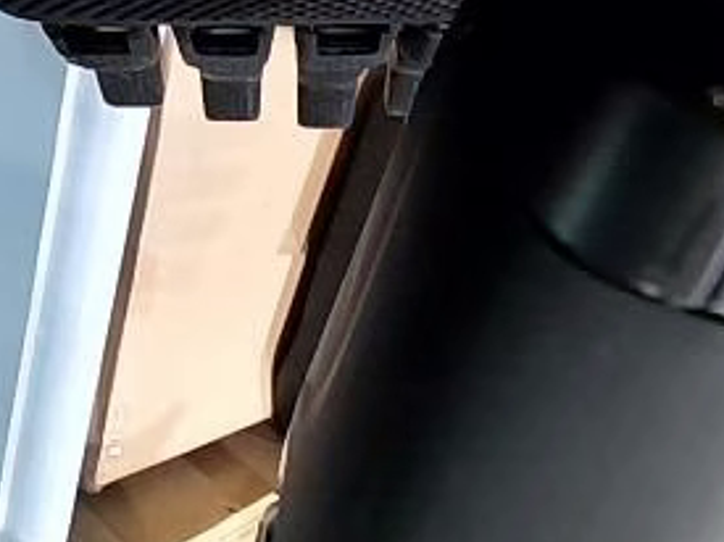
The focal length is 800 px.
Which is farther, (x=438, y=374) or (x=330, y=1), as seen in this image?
(x=330, y=1)

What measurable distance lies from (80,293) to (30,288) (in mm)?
23

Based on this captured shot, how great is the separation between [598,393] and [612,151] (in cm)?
1.8

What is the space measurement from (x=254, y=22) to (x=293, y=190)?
417 millimetres

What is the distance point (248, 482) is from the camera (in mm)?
539

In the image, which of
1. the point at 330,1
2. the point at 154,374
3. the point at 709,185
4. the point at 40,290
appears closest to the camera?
the point at 709,185

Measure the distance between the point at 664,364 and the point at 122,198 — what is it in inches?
10.18

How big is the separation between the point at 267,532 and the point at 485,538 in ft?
0.09

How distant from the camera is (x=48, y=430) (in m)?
0.32

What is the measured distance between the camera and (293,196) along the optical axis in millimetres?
514

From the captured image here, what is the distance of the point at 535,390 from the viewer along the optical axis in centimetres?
6.2

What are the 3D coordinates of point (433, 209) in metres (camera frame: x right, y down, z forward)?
(0.005, -0.005, 0.062)

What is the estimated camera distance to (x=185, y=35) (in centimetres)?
13.3

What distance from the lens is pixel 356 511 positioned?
0.07m

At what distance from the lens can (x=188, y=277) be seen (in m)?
0.47

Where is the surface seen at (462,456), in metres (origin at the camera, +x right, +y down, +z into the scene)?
(0.007, 0.014, 0.066)

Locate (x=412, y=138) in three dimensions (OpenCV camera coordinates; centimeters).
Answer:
(0.4, -1.1, 6.6)

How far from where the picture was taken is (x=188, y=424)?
1.697 ft

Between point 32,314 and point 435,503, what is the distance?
0.893ft

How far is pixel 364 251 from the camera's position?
0.239 ft

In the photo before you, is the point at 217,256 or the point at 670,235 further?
the point at 217,256

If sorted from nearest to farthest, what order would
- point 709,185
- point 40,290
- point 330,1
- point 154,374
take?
point 709,185, point 330,1, point 40,290, point 154,374

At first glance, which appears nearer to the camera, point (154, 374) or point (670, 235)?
point (670, 235)
